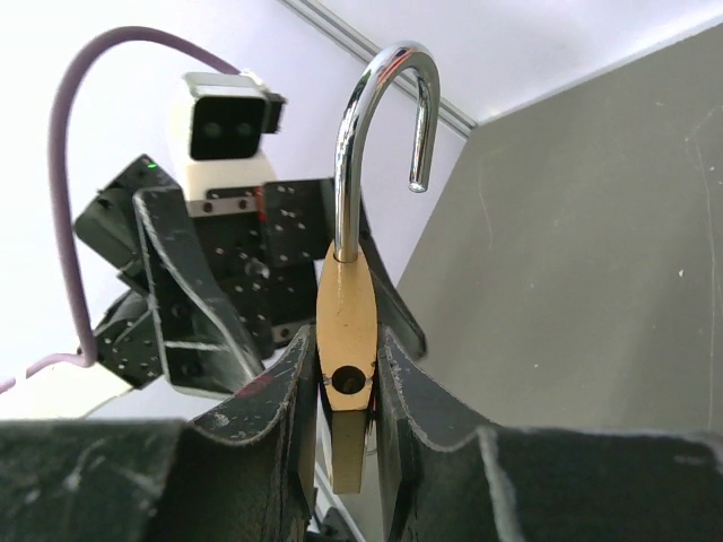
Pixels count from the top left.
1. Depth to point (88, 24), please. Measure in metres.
Approximately 0.704 m
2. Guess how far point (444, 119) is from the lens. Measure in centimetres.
Approximately 92.0 cm
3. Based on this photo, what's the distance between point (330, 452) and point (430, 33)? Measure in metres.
Approximately 0.787 m
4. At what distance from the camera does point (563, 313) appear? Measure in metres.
Approximately 0.469 m
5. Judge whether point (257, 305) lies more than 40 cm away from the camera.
No
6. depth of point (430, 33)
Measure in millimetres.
Approximately 749 mm
